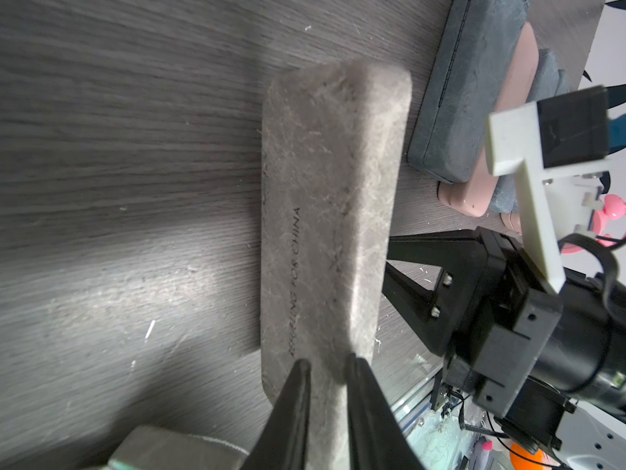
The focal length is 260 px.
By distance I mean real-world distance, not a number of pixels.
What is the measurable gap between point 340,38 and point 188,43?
0.082m

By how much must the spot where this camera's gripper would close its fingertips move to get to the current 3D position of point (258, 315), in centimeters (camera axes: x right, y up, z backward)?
(-3.8, 0.1, -7.0)

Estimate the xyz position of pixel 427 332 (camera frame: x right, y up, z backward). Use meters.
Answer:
(0.068, -0.054, -0.155)

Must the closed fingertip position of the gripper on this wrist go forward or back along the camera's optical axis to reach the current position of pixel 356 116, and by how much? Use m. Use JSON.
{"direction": "back", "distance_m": 0.028}

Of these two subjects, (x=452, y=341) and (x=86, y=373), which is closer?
(x=86, y=373)

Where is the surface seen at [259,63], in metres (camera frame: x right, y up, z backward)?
(-0.025, 0.076, -0.123)

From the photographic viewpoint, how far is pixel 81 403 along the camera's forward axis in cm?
12.3

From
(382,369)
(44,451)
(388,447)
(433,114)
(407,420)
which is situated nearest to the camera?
(388,447)

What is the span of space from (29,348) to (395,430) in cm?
13.4

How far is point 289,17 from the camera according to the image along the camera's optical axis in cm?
12.5

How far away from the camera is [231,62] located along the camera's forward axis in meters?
0.116

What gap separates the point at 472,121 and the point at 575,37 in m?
0.405

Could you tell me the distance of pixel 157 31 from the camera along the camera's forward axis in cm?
9.9

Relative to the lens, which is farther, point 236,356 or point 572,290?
point 236,356

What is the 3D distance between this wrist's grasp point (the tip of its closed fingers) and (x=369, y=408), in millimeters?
27

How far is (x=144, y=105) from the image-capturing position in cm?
10.4

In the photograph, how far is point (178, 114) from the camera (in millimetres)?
111

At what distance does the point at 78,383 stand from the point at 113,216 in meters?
0.070

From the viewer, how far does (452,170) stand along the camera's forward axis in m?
0.199

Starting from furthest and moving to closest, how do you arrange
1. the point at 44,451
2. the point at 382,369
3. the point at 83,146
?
the point at 382,369, the point at 44,451, the point at 83,146

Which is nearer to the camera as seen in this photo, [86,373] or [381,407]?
[381,407]

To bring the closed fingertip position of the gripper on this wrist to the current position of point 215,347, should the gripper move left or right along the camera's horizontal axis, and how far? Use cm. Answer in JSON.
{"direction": "left", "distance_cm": 6.0}

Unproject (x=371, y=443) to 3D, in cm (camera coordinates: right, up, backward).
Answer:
(1.5, -4.8, -6.5)

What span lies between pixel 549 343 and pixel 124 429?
21.2 centimetres

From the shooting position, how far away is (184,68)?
107 millimetres

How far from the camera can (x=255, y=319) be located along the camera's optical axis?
0.546ft

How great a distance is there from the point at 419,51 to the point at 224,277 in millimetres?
195
